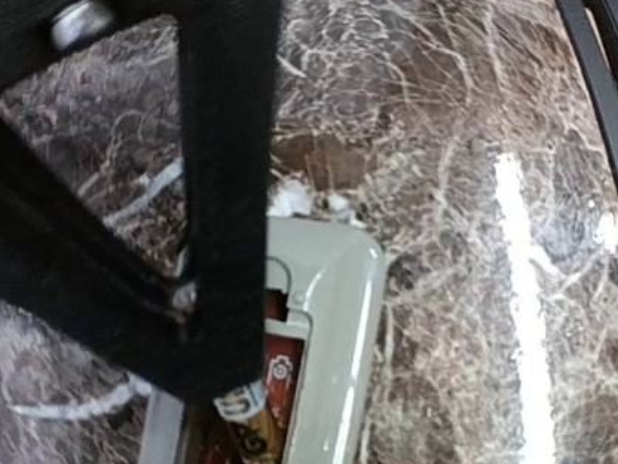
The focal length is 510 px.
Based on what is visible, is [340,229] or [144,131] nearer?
[340,229]

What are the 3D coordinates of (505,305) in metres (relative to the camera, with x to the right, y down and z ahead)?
(0.049, 0.018, 0.120)

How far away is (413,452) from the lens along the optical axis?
0.370ft

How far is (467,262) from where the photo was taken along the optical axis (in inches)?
4.91

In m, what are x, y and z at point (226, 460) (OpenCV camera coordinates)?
(-0.017, 0.049, 0.100)

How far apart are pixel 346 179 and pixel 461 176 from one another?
0.031 metres

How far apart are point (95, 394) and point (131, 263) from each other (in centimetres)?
7.0

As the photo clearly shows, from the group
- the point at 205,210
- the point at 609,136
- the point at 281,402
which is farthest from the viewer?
the point at 609,136

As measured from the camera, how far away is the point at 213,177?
0.061 metres

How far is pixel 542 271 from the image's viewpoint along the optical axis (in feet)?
0.397

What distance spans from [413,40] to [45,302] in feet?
0.419

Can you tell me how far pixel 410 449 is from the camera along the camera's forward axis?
11.3cm

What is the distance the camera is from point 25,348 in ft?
0.443

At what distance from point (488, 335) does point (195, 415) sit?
72 mm

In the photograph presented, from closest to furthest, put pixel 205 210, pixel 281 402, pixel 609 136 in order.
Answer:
pixel 205 210
pixel 281 402
pixel 609 136

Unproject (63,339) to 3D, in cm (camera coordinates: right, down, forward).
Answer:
(-7.2, 3.1, 13.4)

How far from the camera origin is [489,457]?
0.110m

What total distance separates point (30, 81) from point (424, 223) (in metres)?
0.150

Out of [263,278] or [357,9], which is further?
[357,9]

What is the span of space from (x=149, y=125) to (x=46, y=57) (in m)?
0.112

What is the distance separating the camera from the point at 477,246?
4.94 inches

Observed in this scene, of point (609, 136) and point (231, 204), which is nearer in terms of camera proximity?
point (231, 204)

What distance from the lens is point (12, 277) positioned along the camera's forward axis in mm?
57
